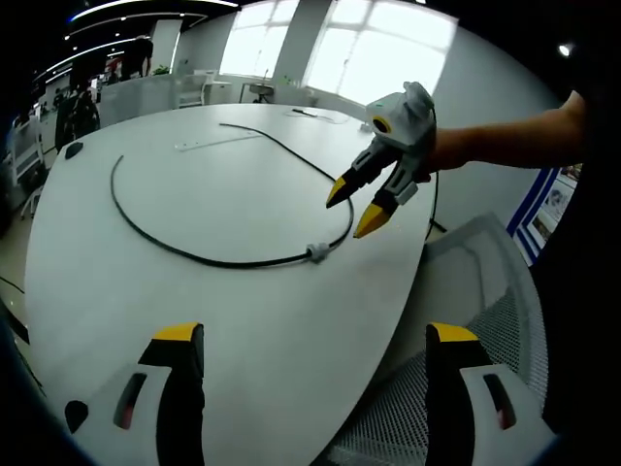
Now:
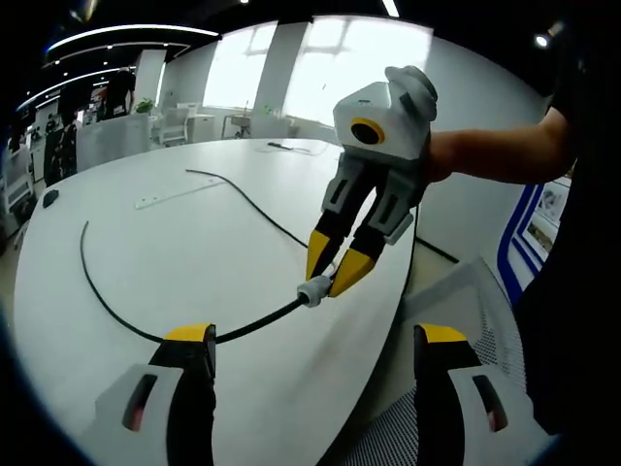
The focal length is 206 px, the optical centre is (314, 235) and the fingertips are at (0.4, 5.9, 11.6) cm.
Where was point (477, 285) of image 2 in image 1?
[493, 235]
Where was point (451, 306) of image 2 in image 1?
[470, 248]
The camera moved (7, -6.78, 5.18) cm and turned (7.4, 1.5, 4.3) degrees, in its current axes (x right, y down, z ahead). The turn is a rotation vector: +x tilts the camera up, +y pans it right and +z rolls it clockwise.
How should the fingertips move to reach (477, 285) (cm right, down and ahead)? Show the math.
In image 1: (493, 235)
Lens distortion: too large to triangulate
Depth ≈ 22.4 cm
Right of the camera ≈ 24.0 cm
Down from the camera ≈ 7.5 cm
Offset = (right, down, depth) − fingertips = (24.0, 7.5, 22.4) − (0.4, 5.9, 11.6) = (23.6, 1.6, 10.8) cm
If I closed now, would that point be between the fingertips? no
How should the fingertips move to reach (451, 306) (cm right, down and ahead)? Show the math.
In image 1: (470, 248)
Lens distortion: too large to triangulate
Depth ≈ 25.4 cm
Right of the camera ≈ 21.4 cm
Down from the camera ≈ 11.1 cm
Offset = (right, down, depth) − fingertips = (21.4, 11.1, 25.4) − (0.4, 5.9, 11.6) = (21.0, 5.2, 13.8) cm
If I closed now, would that point be between the fingertips? no
